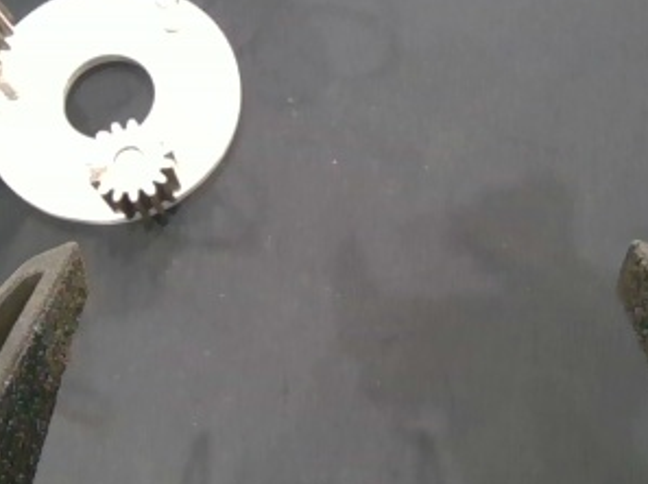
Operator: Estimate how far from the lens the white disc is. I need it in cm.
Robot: roughly 38.6 cm
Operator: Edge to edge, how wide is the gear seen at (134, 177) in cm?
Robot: roughly 4.8 cm
